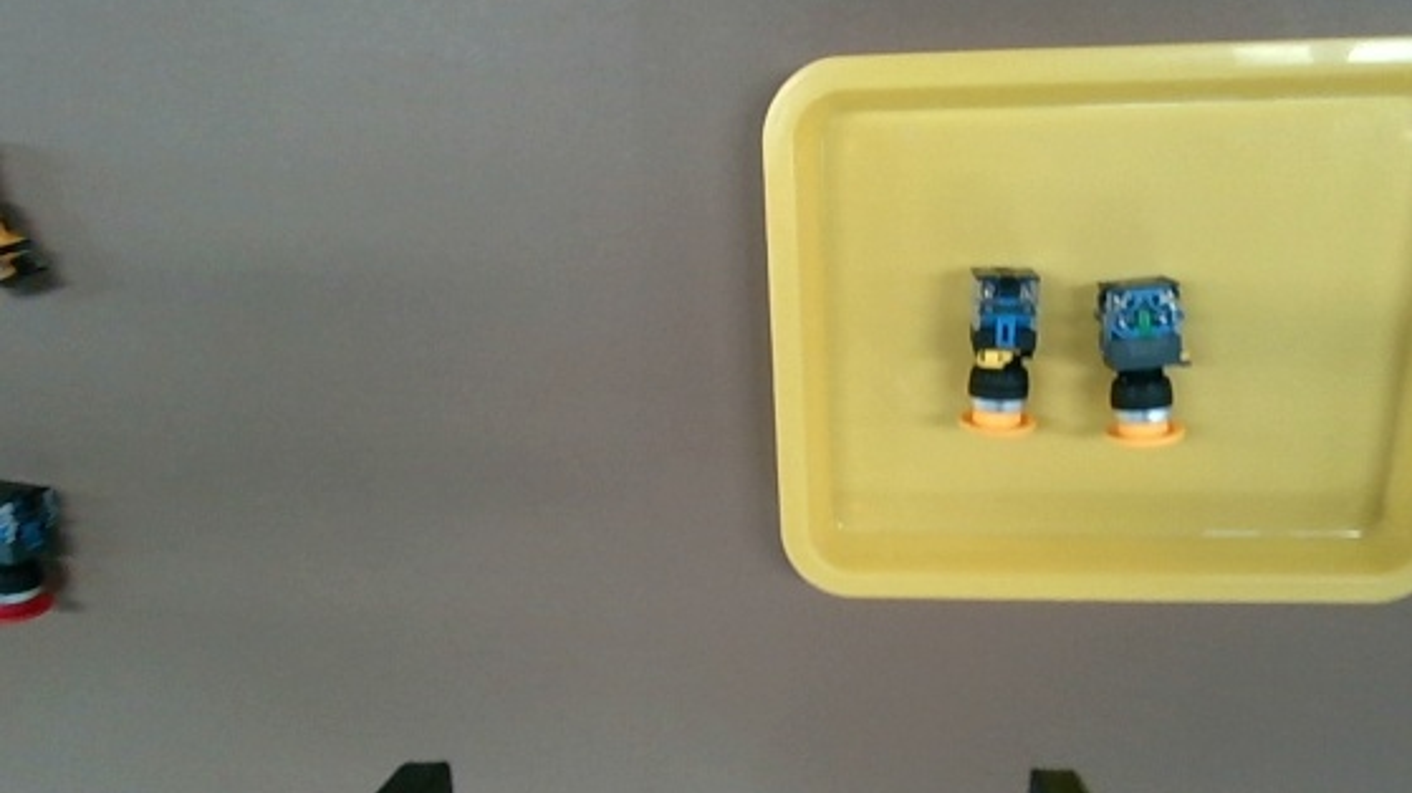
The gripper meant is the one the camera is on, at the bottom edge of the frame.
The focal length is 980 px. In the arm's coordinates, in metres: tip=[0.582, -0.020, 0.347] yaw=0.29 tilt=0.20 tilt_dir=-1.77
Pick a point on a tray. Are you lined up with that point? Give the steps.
Tray: at (1327, 190)
Where the gripper would land: (852, 353)
Error right in the image ≈ 0.221 m
Error up in the image ≈ 0.080 m
Image right, in the arm's axes = (cos(yaw), sin(yaw)) = (cos(0.29), sin(0.29)) = (0.958, 0.286)
Image up, in the arm's axes = (-sin(yaw), cos(yaw)) = (-0.286, 0.958)
Move = error right · image right + error up · image up = 0.221 · (0.958, 0.286) + 0.080 · (-0.286, 0.958) = (0.189, 0.140) m
Target = tip + move = (0.582, -0.020) + (0.189, 0.140) = (0.771, 0.120) m
Distance to move = √(0.189² + 0.140²) = 0.235 m
Lined up (within 0.02 m)? 0.235 ≥ 0.02, so no
